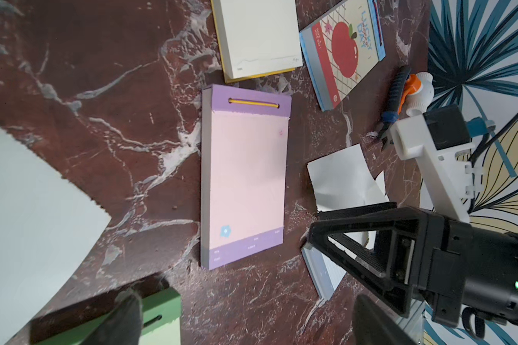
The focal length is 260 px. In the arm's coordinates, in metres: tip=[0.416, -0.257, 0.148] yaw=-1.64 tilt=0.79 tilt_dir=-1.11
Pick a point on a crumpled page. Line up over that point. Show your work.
Crumpled page: pixel (340, 181)
Where the gripper would land: (132, 219)
Gap right in the image ≈ 0.253 m
Gap up in the image ≈ -0.002 m
Image right, in the arm's axes = (cos(yaw), sin(yaw)) = (cos(-1.64), sin(-1.64)) = (-0.069, -0.998)
Image up, in the arm's axes = (-sin(yaw), cos(yaw)) = (0.998, -0.069)
Move = gap right × image right + gap up × image up = 0.253 × (-0.069, -0.998) + (-0.002) × (0.998, -0.069) = (-0.019, -0.252) m
Target = tip + move = (0.416, -0.257) + (-0.019, -0.252) = (0.397, -0.509) m
Distance to move = √((-0.019)² + (-0.252)²) = 0.253 m
Lined up before moving (within 0.02 m)? 0.253 ≥ 0.02, so no
